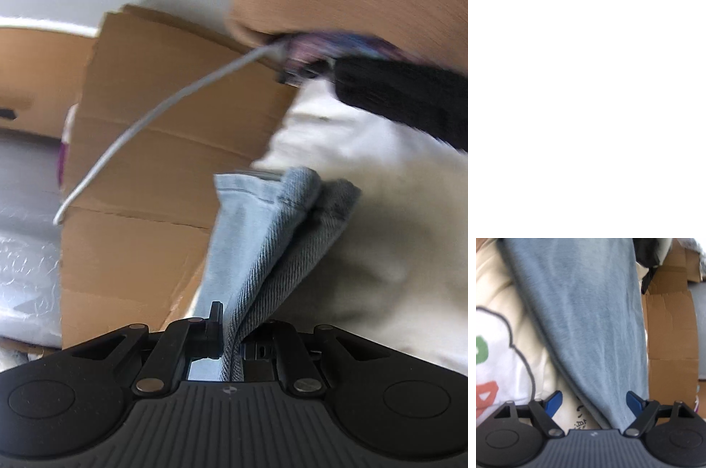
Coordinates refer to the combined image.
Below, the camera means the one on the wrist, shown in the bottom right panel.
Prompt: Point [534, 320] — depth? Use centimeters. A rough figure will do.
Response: 12

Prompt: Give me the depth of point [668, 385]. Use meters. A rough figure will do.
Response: 0.49

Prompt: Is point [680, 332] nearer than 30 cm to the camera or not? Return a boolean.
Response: False

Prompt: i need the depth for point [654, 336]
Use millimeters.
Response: 554

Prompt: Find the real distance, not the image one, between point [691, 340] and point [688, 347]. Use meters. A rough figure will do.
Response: 0.04

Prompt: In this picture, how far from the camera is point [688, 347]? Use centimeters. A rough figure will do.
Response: 46

